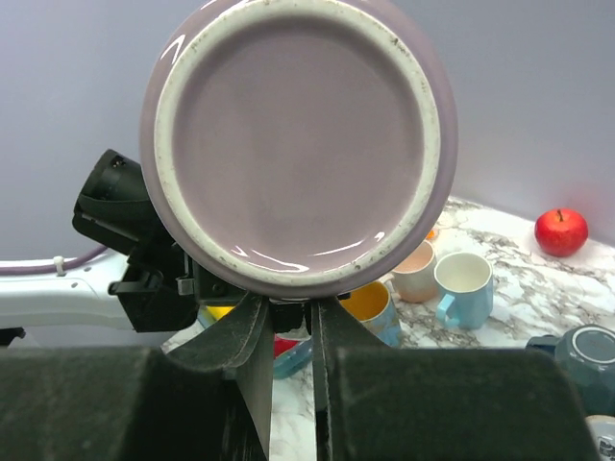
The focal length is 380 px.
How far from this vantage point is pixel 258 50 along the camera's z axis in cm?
8.2

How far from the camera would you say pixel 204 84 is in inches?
3.27

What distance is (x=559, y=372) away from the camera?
34 millimetres

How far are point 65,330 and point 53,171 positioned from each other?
32.0 cm

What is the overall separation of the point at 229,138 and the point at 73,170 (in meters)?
0.696

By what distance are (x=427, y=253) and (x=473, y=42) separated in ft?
1.163

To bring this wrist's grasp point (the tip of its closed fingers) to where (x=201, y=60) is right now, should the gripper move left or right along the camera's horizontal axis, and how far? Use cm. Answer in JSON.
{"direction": "left", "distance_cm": 1.7}

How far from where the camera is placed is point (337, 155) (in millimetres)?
90

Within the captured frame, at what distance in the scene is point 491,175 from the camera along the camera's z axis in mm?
751

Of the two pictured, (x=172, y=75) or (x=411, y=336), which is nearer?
(x=172, y=75)

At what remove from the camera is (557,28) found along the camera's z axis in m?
0.503

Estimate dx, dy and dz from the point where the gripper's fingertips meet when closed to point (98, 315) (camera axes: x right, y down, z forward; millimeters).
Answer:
(-185, 55, 188)

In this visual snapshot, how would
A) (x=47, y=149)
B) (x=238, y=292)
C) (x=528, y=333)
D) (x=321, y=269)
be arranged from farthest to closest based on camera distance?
(x=47, y=149) > (x=528, y=333) > (x=238, y=292) > (x=321, y=269)

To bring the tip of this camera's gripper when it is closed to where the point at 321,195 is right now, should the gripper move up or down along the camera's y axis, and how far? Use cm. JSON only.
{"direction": "up", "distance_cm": 2.9}

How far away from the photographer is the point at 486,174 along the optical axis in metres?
0.758

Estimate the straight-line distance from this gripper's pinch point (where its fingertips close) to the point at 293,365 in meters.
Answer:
0.491

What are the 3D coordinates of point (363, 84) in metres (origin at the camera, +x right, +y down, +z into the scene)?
(0.012, -0.033, 0.084)

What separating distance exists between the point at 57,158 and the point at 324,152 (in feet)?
2.311

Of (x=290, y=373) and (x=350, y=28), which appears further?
(x=290, y=373)

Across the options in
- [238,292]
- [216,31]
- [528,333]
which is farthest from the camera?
[528,333]

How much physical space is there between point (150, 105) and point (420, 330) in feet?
2.067

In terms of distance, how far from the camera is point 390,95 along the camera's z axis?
84 millimetres

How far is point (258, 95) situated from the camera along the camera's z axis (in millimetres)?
85

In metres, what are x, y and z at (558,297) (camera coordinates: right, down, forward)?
(0.399, 0.104, 0.598)

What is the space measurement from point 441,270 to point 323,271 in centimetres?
53.1

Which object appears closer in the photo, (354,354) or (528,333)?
(354,354)

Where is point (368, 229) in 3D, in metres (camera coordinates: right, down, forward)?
(0.015, -0.001, 0.095)
